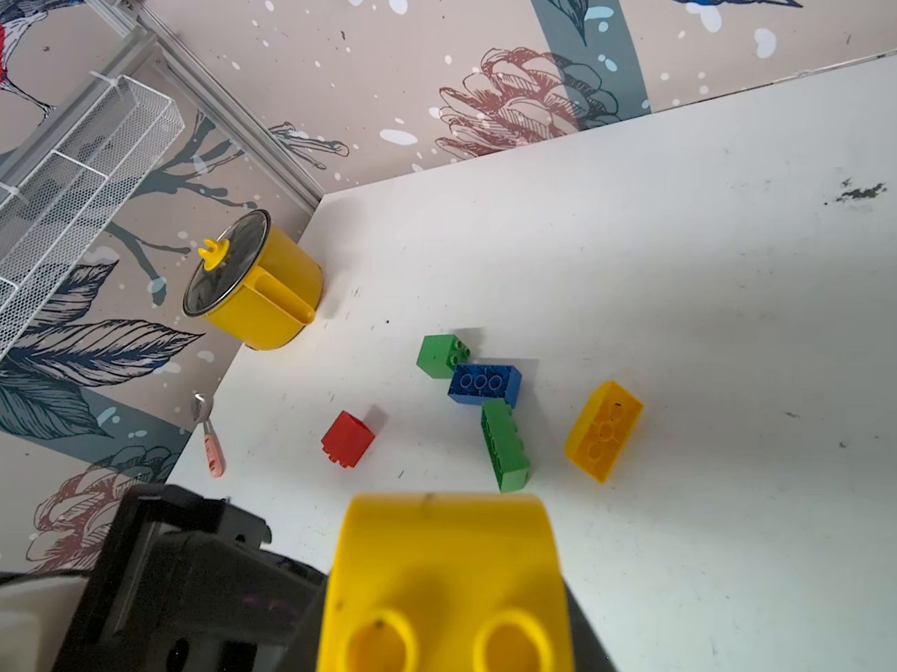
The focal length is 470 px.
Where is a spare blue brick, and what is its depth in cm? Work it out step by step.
Position in the image: (483, 382)
Edge pixels: (450, 382), (520, 387)
Apparent size = sqrt((520 - 450)**2 + (387 - 382)**2) = 70 px
Actual size ~ 6.9 cm
Depth = focal length * actual size / apparent size = 470 * 6.9 / 70 = 46.3 cm
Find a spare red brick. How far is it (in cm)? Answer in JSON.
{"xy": [348, 437], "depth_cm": 48.1}
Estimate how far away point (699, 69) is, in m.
0.491
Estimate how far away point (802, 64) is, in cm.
45.0
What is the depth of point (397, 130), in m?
0.723
